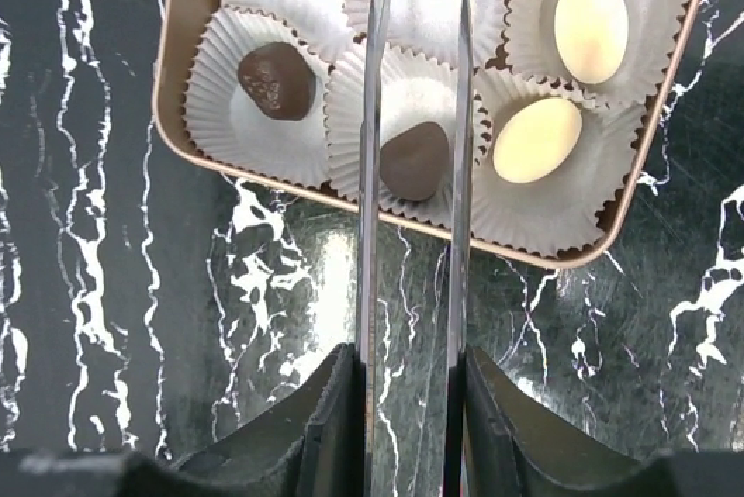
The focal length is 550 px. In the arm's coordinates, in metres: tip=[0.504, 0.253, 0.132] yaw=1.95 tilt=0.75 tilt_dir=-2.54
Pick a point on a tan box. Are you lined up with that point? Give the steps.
Tan box: pixel (191, 0)
Where the gripper would land, going straight down: (462, 291)
Offset right in the image ~ -0.102 m
Offset up in the image ~ 0.123 m
Image right, in the arm's axes = (cos(yaw), sin(yaw)) = (cos(1.95), sin(1.95)) = (-0.370, 0.929)
Image up, in the arm's axes = (-sin(yaw), cos(yaw)) = (-0.929, -0.370)
Move = offset right * image right + offset up * image up = -0.102 * (-0.370, 0.929) + 0.123 * (-0.929, -0.370) = (-0.077, -0.140) m
Goal = tip + move = (0.504, 0.253) + (-0.077, -0.140) = (0.427, 0.113) m
Distance to move = sqrt((-0.077)**2 + (-0.140)**2) = 0.160 m
Lined up (within 0.02 m)? 0.160 >= 0.02, so no
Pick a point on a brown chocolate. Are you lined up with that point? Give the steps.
Brown chocolate: pixel (276, 78)
Where the gripper would land, going straight down: (462, 291)
Offset right in the image ~ -0.076 m
Offset up in the image ~ 0.096 m
Image right, in the arm's axes = (cos(yaw), sin(yaw)) = (cos(1.95), sin(1.95)) = (-0.370, 0.929)
Image up, in the arm's axes = (-sin(yaw), cos(yaw)) = (-0.929, -0.370)
Move = offset right * image right + offset up * image up = -0.076 * (-0.370, 0.929) + 0.096 * (-0.929, -0.370) = (-0.061, -0.106) m
Goal = tip + move = (0.504, 0.253) + (-0.061, -0.106) = (0.443, 0.147) m
Distance to move = sqrt((-0.061)**2 + (-0.106)**2) = 0.122 m
Lined up (within 0.02 m)? 0.122 >= 0.02, so no
